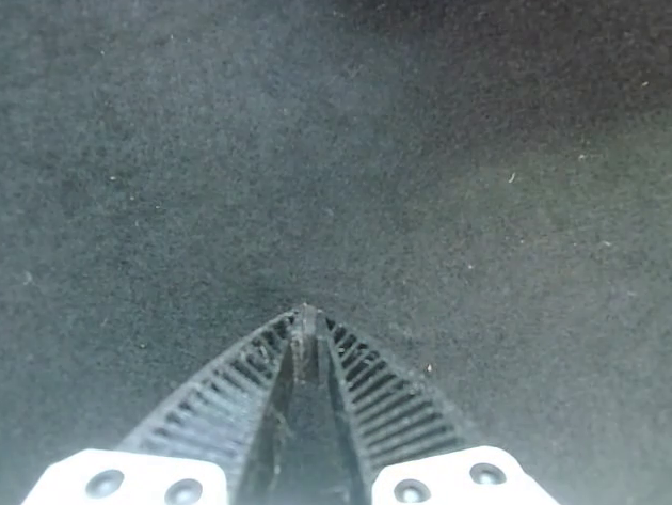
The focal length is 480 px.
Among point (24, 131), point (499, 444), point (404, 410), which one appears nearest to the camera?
point (404, 410)

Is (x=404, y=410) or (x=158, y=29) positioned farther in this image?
(x=158, y=29)

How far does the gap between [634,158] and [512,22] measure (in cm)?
5.4

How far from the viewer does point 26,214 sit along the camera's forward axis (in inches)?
6.56

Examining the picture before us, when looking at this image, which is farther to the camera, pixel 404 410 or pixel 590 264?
pixel 590 264

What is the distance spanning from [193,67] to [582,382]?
15.4 cm

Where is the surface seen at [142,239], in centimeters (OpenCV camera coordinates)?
(-6.4, -0.4, 15.9)

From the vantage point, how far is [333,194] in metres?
0.151

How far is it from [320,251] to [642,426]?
0.100 meters

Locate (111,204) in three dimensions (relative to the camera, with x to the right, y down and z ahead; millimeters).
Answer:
(-75, -16, 162)

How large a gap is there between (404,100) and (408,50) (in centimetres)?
1.6

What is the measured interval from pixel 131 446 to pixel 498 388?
3.83 inches

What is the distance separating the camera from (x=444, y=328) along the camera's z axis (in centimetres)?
14.2

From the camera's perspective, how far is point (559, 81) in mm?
145

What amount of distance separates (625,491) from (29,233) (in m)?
0.198

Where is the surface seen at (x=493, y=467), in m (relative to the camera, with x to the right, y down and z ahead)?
(0.025, 0.034, 0.078)

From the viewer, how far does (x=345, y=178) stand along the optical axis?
0.496 ft

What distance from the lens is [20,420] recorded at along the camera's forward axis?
15.9 cm

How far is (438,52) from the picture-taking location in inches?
5.95

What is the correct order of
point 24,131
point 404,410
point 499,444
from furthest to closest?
point 24,131 → point 499,444 → point 404,410

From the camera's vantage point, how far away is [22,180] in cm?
16.8

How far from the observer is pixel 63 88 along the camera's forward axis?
0.170 m
